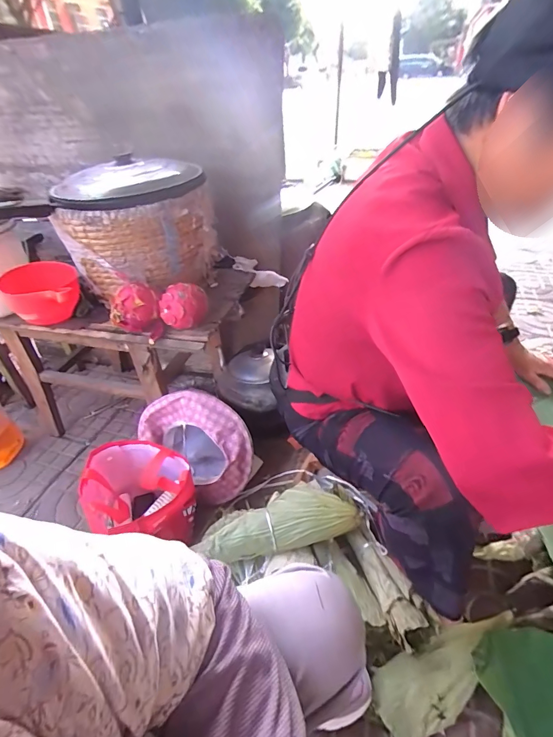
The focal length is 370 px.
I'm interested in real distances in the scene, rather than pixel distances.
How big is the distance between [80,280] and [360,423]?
707 mm

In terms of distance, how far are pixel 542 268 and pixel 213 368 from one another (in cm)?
177.6

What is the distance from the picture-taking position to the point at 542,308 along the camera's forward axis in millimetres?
1621

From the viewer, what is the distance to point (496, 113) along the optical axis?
0.424 metres

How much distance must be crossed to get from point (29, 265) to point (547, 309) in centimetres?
188.7

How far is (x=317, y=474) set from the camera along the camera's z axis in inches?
38.98

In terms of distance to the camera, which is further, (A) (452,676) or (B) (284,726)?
(A) (452,676)

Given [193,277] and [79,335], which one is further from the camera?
[193,277]

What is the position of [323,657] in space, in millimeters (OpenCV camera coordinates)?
(40, 242, 313)

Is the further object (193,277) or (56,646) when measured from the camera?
(193,277)

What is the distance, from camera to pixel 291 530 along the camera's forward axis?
74.3cm

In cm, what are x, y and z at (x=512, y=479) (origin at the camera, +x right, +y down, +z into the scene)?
(24.2, 11.4, 38.4)

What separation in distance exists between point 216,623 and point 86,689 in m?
0.121

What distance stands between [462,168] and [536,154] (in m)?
0.075

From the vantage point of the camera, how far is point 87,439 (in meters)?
1.162

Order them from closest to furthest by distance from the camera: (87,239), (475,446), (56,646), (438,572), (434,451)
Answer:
(56,646) → (475,446) → (434,451) → (438,572) → (87,239)

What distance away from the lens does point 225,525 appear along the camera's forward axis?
0.771 metres

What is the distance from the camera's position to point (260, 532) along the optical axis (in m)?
0.746

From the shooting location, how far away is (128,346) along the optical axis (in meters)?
0.826

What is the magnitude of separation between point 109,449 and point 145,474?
0.328ft

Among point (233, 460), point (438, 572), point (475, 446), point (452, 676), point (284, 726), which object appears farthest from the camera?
point (233, 460)

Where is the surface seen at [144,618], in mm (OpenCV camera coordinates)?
(-75, 142, 213)

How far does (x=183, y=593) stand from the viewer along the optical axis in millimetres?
261
